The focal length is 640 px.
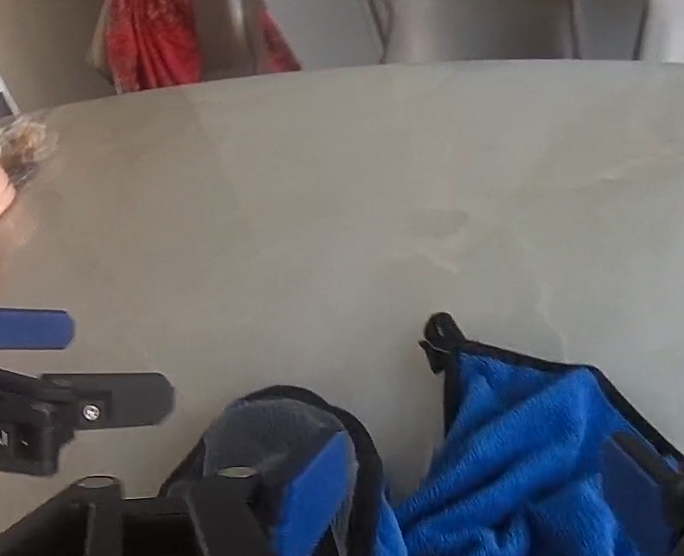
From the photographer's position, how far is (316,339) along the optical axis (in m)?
0.407

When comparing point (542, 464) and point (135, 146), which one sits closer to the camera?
point (542, 464)

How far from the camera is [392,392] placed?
353mm

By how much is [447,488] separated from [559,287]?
15.7 centimetres

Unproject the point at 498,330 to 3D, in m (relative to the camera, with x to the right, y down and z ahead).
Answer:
(0.088, 0.029, 0.358)

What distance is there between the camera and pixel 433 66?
2.121ft

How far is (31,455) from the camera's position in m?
0.156

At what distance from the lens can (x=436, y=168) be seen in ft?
1.646

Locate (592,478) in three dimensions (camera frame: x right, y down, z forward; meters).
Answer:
(0.102, 0.085, 0.247)

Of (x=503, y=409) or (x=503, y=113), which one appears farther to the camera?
(x=503, y=113)

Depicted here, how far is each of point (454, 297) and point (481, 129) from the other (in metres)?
0.196

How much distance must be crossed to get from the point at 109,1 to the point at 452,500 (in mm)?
1354

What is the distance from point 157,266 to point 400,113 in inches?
10.27

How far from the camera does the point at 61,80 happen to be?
296.3 centimetres

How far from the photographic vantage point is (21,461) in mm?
155

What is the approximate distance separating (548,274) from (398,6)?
978 millimetres

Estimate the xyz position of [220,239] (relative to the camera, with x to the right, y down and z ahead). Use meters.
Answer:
(-0.103, -0.032, 0.540)

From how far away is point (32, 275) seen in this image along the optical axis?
0.646 meters

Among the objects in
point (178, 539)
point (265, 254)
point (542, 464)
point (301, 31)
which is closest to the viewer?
point (178, 539)

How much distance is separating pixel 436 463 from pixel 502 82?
411mm

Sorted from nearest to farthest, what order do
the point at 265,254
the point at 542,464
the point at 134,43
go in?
the point at 542,464 < the point at 265,254 < the point at 134,43

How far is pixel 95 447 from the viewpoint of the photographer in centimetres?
41.2

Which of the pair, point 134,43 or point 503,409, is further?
point 134,43
